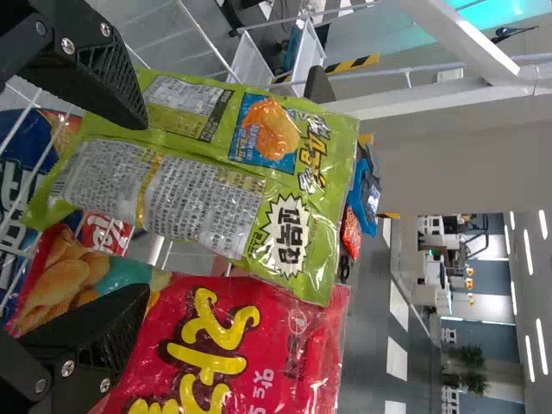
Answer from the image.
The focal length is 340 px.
Input: How far away does pixel (50, 288) sit from the point where this was shot?
Output: About 20.7 cm
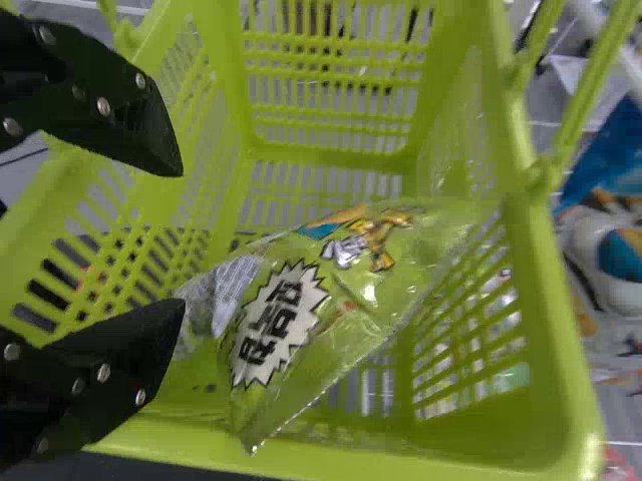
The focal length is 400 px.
Input: How far away does pixel (566, 272) sit from the point where this was shot?
Output: About 41.4 cm
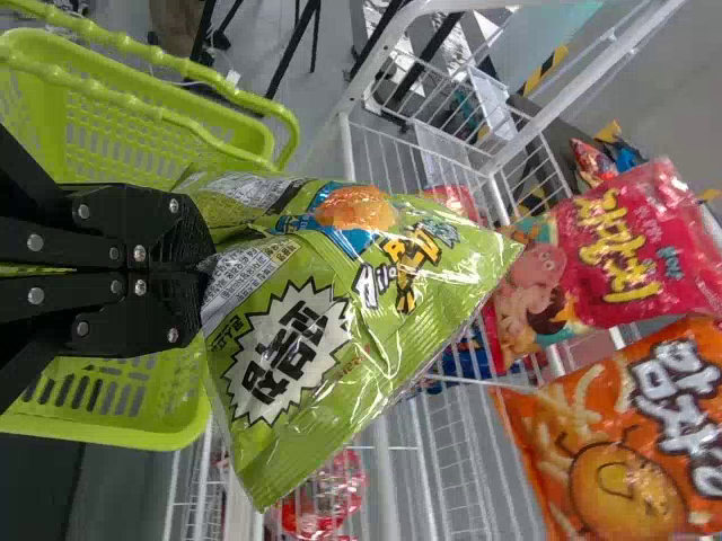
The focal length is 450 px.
Input: How far away does pixel (307, 139) sit from the point where this was shot?
Output: About 206.4 cm
